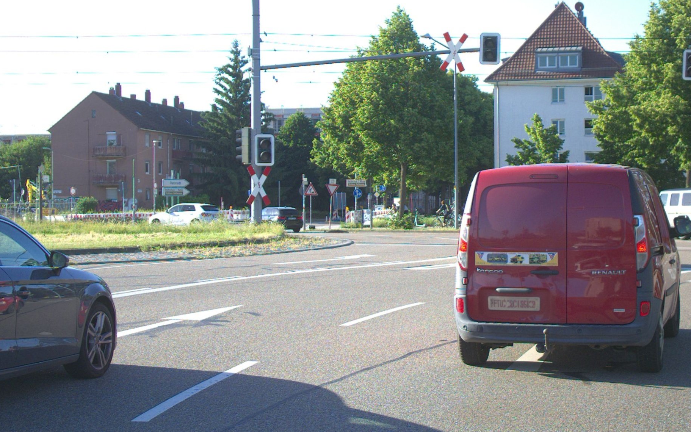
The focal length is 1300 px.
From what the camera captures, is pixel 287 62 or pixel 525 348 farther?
pixel 287 62

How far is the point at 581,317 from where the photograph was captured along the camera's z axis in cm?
1021

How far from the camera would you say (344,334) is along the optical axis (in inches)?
540

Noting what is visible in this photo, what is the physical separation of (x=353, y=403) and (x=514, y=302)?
1696 millimetres

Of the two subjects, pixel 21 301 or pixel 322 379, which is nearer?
pixel 21 301

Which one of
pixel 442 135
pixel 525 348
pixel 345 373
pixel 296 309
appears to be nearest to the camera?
pixel 525 348

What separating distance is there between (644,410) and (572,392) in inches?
32.5

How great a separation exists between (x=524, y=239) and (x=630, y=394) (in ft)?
4.76

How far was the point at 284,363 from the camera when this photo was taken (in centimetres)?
1167

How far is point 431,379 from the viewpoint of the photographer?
1068cm

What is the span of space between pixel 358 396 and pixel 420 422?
112 centimetres

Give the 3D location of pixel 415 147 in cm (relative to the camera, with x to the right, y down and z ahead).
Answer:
(382, -368, 7074)

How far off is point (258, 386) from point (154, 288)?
9.23 metres

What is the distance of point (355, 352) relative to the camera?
12321mm

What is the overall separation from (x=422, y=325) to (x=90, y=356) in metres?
5.34

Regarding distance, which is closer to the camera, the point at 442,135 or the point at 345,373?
the point at 345,373

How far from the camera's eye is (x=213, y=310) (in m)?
16.1

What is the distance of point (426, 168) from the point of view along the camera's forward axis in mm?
75797

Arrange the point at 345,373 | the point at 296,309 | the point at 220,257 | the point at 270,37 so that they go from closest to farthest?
the point at 345,373, the point at 296,309, the point at 220,257, the point at 270,37

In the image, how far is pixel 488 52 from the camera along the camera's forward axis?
41160mm

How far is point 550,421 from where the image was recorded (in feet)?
29.0

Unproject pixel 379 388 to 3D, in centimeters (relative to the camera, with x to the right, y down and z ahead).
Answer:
(26, 134, 1014)

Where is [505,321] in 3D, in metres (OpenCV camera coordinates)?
(1.28, 0.84, 10.41)
